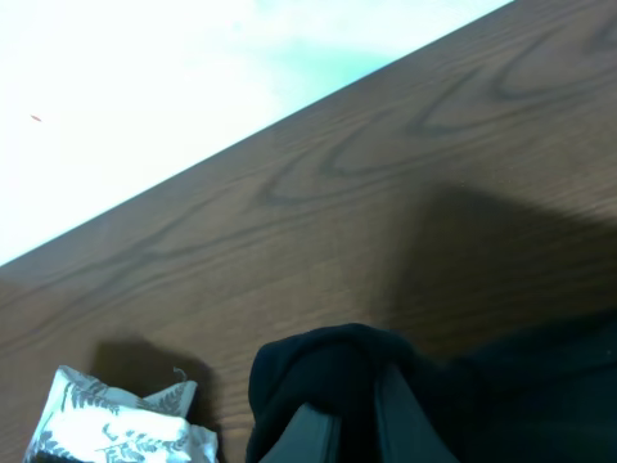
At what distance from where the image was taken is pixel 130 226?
0.609 m

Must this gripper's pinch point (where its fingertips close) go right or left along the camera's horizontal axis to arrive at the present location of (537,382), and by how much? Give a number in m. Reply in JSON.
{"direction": "right", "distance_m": 0.166}

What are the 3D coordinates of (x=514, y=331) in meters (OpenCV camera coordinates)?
(0.178, 0.086, 0.343)

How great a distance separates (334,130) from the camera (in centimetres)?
50.5

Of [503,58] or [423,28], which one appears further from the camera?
[423,28]

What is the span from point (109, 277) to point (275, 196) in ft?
0.867

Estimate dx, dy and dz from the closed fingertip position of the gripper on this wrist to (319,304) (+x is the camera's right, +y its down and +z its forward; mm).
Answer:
(3, 42, 342)

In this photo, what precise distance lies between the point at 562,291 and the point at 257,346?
0.994 ft

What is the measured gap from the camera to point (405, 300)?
0.396 metres

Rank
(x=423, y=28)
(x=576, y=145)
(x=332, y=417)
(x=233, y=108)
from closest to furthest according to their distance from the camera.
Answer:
(x=332, y=417) < (x=576, y=145) < (x=423, y=28) < (x=233, y=108)

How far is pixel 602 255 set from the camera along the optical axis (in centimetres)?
33.0

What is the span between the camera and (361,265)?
430 mm

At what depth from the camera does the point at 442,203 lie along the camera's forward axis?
41.1cm

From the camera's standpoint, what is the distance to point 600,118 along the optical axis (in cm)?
36.7

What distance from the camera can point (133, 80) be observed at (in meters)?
0.463

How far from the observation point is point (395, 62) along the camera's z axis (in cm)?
50.0

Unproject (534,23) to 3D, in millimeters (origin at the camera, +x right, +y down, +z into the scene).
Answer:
(247, -228, 432)

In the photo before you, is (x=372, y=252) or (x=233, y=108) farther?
(x=233, y=108)

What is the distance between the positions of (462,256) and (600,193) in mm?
134

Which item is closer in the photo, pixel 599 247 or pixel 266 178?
pixel 599 247

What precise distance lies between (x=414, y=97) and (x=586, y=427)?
36.1 centimetres

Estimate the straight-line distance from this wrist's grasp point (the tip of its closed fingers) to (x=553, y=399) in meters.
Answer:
0.278

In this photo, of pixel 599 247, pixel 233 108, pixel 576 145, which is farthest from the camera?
pixel 233 108

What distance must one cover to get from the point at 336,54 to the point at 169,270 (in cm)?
33.4

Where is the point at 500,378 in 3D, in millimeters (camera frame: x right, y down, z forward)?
(152, 116, 314)

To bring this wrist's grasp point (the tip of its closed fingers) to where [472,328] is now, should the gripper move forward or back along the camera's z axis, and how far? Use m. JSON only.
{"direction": "forward", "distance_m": 0.264}

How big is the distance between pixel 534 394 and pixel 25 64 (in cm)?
54.0
